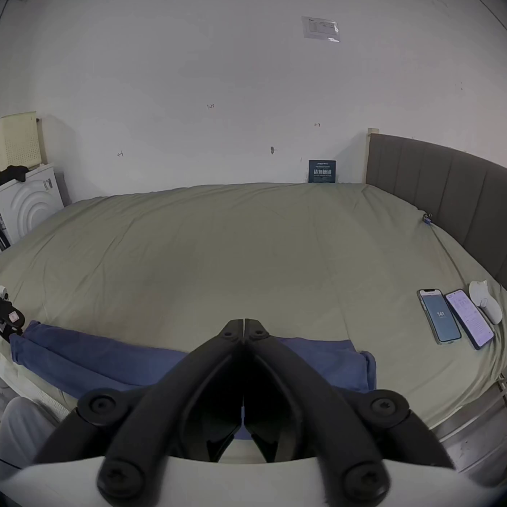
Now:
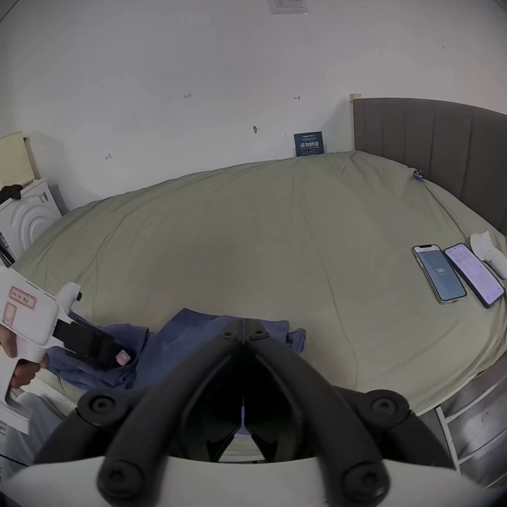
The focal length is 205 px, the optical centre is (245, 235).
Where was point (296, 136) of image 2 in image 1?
[311, 162]
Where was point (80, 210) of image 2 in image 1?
[84, 204]
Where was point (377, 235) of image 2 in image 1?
[387, 276]
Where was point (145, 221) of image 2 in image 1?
[156, 230]
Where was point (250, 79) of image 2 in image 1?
[275, 99]
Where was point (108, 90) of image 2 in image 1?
[131, 86]
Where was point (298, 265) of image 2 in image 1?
[316, 298]
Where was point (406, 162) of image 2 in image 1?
[416, 204]
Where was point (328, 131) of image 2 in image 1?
[342, 161]
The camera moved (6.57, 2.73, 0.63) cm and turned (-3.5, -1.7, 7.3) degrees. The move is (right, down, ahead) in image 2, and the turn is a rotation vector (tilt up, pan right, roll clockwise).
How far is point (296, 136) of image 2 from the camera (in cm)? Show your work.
Same point in image 1: (311, 162)
Lens distortion: too large to triangulate
Estimated depth ~ 112.8 cm
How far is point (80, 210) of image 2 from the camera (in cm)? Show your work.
Same point in image 1: (84, 204)
Lens distortion: too large to triangulate
Estimated depth ~ 109.4 cm
